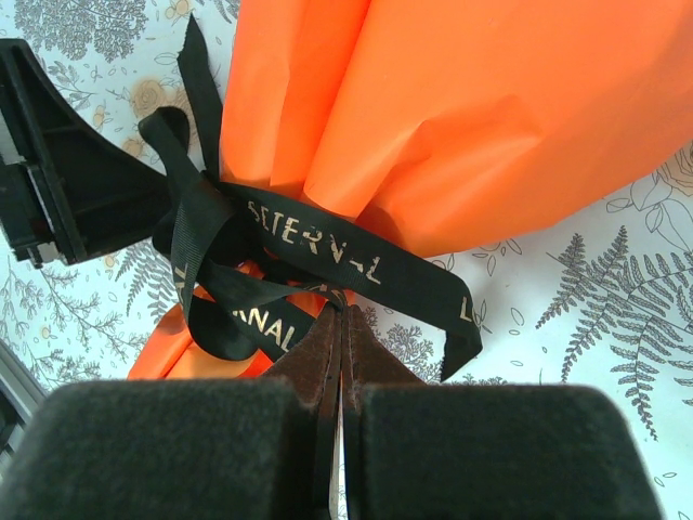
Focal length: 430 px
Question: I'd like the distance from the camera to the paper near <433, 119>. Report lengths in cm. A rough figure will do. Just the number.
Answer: 14

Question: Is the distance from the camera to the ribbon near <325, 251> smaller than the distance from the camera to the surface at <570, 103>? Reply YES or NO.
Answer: NO

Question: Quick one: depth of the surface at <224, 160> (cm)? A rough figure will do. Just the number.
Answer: 21

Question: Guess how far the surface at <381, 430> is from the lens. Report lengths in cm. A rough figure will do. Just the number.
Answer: 3

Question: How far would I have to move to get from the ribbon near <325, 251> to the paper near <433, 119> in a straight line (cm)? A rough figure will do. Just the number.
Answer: 7

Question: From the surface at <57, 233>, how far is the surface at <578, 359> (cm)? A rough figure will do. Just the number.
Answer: 25

